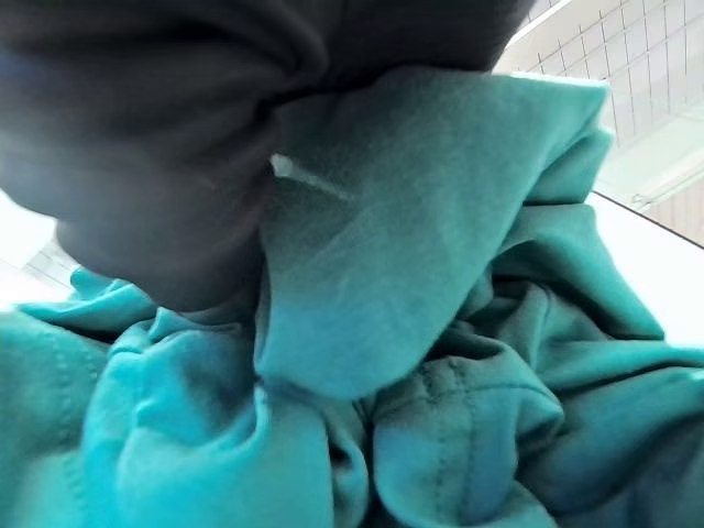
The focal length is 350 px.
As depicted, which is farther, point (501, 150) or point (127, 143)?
point (501, 150)

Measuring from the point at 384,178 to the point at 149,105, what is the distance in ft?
0.146

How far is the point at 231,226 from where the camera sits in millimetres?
69

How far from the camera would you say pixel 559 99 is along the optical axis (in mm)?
84

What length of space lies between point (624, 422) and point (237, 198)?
9.7 cm

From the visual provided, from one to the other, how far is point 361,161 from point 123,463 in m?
0.081

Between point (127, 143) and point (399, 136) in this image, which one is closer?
point (127, 143)

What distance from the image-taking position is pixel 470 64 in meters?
0.076

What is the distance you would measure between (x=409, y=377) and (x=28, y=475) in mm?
104

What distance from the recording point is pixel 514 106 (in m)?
0.076

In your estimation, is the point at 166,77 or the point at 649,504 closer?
the point at 166,77

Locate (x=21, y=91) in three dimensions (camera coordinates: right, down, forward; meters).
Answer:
(-0.044, -0.027, 0.048)

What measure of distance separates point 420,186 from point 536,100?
3.7 cm

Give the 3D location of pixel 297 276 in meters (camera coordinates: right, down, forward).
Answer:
(-0.007, -0.001, 0.069)

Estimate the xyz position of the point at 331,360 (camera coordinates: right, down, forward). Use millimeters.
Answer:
(-1, 16, 70)

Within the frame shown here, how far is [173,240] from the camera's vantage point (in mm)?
69

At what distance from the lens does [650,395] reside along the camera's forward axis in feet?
0.256

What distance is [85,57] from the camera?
4.8 centimetres

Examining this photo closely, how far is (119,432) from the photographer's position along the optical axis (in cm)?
7.5

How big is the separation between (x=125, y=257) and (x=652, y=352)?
0.124 m

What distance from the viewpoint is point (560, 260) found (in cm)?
8.3
